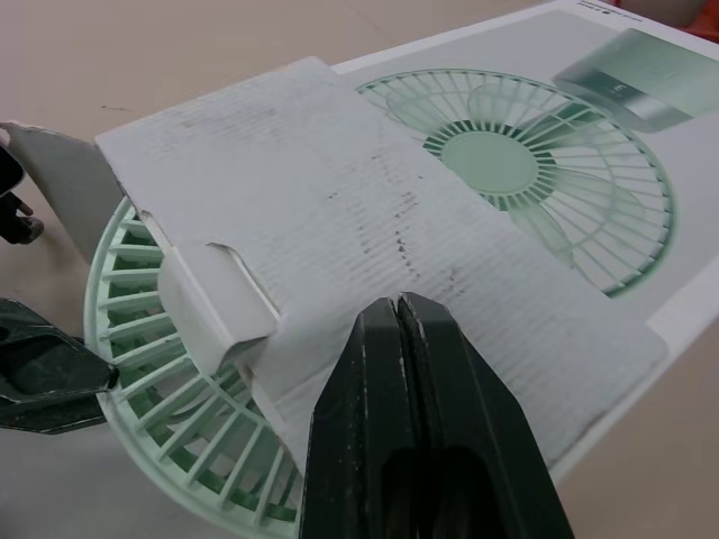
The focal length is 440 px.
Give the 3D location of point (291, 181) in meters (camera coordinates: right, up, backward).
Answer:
(-0.020, 0.025, -0.125)

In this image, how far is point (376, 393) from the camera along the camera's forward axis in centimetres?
6.5

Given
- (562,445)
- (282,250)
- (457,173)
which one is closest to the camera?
(562,445)

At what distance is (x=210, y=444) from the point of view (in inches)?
3.86

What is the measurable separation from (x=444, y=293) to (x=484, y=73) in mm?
107

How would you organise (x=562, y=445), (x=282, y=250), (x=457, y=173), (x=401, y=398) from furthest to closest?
(x=457, y=173)
(x=282, y=250)
(x=562, y=445)
(x=401, y=398)

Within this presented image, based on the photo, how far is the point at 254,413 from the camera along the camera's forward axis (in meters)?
0.100

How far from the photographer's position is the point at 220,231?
11.3 centimetres

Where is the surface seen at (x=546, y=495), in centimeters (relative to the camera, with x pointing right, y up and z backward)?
(2.4, -3.0, -5.7)

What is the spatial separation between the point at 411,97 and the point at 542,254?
0.081 meters

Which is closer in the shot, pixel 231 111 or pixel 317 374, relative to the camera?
pixel 317 374

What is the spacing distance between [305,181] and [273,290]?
0.121 feet

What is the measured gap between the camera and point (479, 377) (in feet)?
0.230

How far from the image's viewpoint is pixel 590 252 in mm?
125

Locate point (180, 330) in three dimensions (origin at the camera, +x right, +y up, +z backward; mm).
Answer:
(-41, -14, -100)

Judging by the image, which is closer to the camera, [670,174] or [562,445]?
[562,445]

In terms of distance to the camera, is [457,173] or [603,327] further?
[457,173]

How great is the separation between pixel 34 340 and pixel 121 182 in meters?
0.046

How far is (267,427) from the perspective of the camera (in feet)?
0.326

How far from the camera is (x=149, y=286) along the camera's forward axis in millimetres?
120

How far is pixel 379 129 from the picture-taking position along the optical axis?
0.140 metres

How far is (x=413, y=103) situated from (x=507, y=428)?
0.423 feet

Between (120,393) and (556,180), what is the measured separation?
0.136 meters
